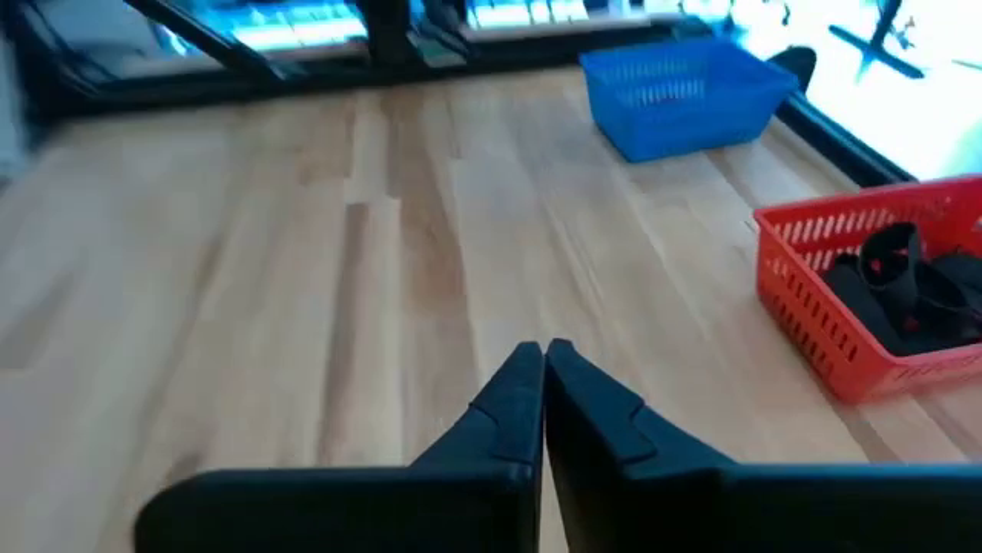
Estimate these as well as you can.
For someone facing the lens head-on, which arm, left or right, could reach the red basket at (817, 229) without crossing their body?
left

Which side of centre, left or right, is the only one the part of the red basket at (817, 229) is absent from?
left

